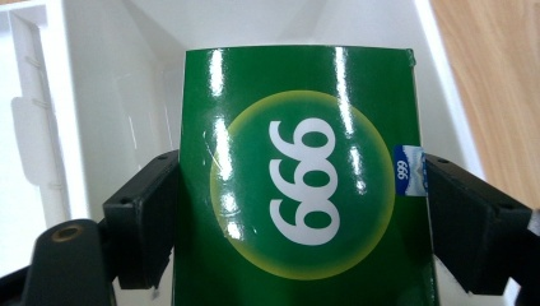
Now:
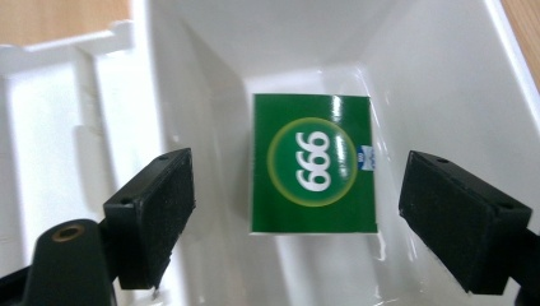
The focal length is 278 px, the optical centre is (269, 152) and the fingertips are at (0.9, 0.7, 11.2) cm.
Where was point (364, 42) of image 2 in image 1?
[315, 17]
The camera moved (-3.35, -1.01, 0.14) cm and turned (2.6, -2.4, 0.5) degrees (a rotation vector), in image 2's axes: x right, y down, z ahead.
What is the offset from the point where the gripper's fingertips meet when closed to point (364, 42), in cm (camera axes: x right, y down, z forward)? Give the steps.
Same point in image 1: (315, 17)
Lens distortion: small
Without the rotation = (315, 17) rotated by (-2.6, 2.4, -0.5) degrees = (325, 31)
Disparity in x = 325 − 364 = -39 px
Pixels from centre = 325 − 269 = 56 px
Depth = (focal length × move right − pixels from centre × move ahead) / disparity = (278 × (-3.35) − 56 × 0.14) / (-39) = (-931.3 − 7.84) / (-39) = -939.14 / (-39) = 24.1 cm
Right of the camera = (x − centre x) × depth / focal length = (364 − 269) × 24.1 / 278 = 8.2 cm
Down from the camera = (y − centre y) × depth / focal length = (42 − 152) × 24.1 / 278 = -9.5 cm
Offset = (right, down, depth) − fingertips = (8.2, -9.5, 24.1) − (0.9, 0.7, 11.2) = (7.3, -10.2, 12.9) cm
Between the fingers? no
